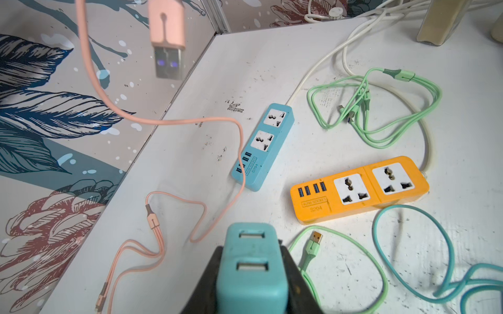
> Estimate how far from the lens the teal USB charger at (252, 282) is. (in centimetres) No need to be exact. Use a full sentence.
Along the camera's viewing axis, the teal USB charger at (252, 282) is 6 cm out.
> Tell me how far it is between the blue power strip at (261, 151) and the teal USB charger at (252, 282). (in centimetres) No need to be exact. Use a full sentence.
The estimated distance from the teal USB charger at (252, 282) to the blue power strip at (261, 151) is 25 cm.
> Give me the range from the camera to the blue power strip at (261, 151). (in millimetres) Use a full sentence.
From the lens, the blue power strip at (261, 151) is about 307 mm away.
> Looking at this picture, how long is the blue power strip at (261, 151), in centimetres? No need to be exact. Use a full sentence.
The physical length of the blue power strip at (261, 151) comes to roughly 15 cm.
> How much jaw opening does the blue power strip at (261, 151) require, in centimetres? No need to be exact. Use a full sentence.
The real width of the blue power strip at (261, 151) is roughly 6 cm.
